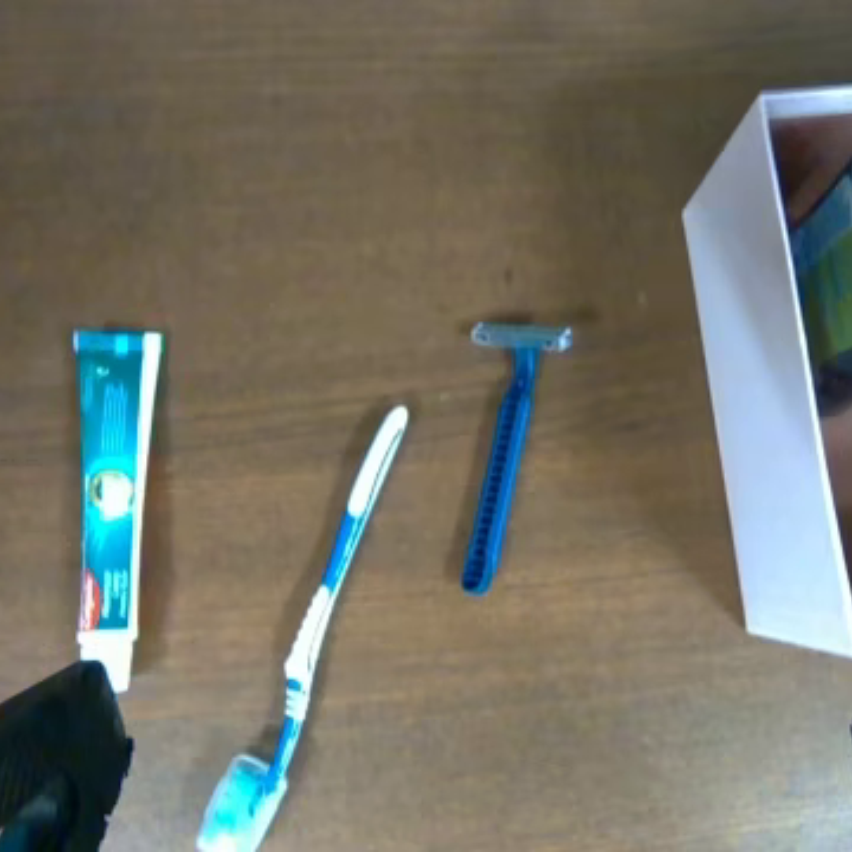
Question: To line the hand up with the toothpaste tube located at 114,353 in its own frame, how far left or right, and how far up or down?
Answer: left: 160 mm and down: 41 mm

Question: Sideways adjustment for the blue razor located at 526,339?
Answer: right: 12 mm

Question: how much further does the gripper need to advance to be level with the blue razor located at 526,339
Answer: approximately 243 mm

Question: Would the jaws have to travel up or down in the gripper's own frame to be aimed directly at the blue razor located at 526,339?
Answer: down

